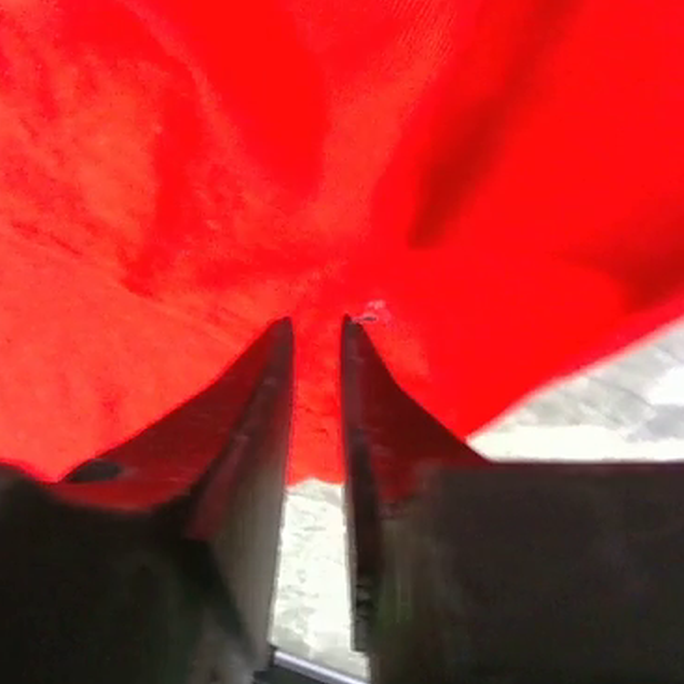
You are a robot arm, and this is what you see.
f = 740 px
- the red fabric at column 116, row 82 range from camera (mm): 174
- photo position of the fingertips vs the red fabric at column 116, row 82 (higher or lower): lower
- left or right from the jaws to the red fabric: left
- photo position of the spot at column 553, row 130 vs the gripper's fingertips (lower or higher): higher
